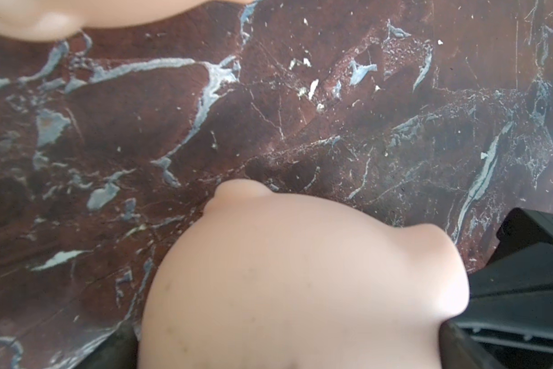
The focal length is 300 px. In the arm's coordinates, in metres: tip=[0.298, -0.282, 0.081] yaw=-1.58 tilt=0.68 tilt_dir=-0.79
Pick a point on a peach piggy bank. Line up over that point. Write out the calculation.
Peach piggy bank: pixel (301, 301)
Where the gripper would land: (284, 333)
Offset right in the picture ≈ -0.006 m, ignoring height (the point only appears right of the landing spot because of the viewpoint)
Offset up in the picture ≈ 0.018 m
Picture right, in the arm's axes = (cos(yaw), sin(yaw)) = (cos(-1.58), sin(-1.58)) = (-0.009, -1.000)
Picture up, in the arm's axes = (-sin(yaw), cos(yaw)) = (1.000, -0.009)
Move = offset right × picture right + offset up × picture up = -0.006 × (-0.009, -1.000) + 0.018 × (1.000, -0.009) = (0.018, 0.006) m
Target = tip + move = (0.298, -0.282) + (0.018, 0.006) = (0.316, -0.276) m
Distance to move = √(0.018² + 0.006²) = 0.019 m
Lined up already (within 0.02 m)? 0.019 < 0.02, so yes
